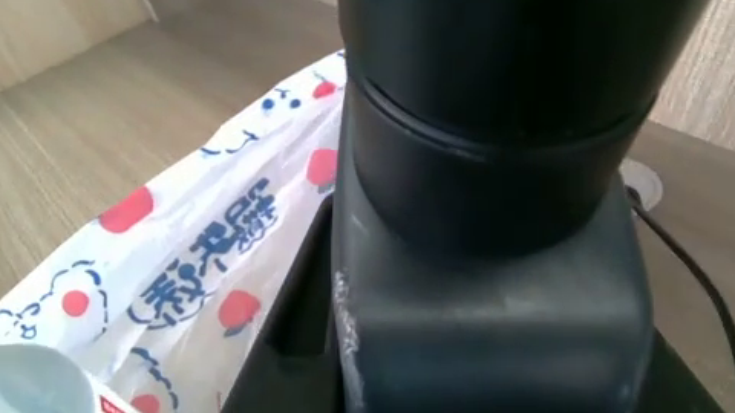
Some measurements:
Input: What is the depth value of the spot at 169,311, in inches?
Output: 10.7 in
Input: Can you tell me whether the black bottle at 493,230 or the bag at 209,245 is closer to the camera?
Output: The black bottle
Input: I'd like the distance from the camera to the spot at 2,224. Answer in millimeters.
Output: 410 mm
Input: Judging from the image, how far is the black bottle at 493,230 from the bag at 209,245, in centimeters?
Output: 23.4 cm
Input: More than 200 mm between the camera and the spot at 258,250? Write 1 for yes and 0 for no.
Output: 1
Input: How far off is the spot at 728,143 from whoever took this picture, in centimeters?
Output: 32.5 cm
